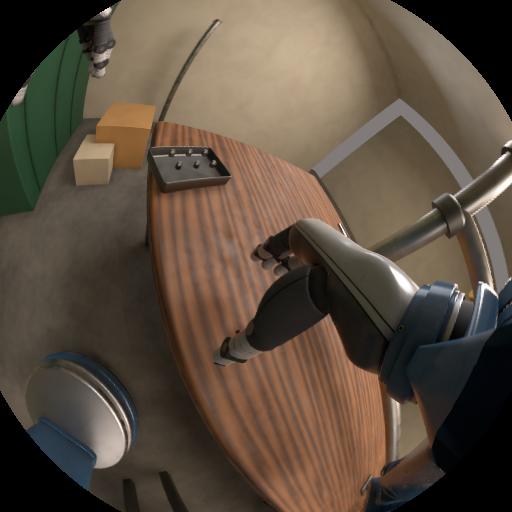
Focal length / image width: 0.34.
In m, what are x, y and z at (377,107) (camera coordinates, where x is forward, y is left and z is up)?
(1.958, -2.442, 2.985)

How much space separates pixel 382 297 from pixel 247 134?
9.800 ft

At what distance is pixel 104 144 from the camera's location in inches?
29.70

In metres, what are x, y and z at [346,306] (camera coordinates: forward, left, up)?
(0.074, -0.044, -0.025)

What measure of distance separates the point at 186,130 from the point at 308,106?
2684 millimetres

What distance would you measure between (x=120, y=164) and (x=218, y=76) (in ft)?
5.107

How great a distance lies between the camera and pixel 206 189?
1.351ft

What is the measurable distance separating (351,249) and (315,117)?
131.51 inches

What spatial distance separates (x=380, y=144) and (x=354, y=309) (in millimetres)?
4966

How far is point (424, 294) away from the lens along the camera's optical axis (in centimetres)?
5.1

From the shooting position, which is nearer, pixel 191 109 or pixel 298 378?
pixel 298 378

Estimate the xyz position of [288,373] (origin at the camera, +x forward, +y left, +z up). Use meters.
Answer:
(0.317, -0.071, -0.257)

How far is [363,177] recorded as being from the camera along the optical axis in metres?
3.434

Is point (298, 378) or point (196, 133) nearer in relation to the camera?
point (298, 378)

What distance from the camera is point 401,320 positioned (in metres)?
0.052

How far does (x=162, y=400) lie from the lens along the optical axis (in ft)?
2.089

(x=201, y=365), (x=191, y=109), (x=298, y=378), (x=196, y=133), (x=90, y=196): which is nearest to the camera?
(x=201, y=365)

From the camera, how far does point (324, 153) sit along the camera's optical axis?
10.492 feet

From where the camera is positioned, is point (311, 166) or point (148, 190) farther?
point (311, 166)

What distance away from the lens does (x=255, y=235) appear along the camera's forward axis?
444 mm

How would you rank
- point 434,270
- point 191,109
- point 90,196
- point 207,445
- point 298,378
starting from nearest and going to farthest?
point 298,378, point 207,445, point 90,196, point 191,109, point 434,270

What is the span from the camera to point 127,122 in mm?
768

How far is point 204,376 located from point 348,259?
27.4cm
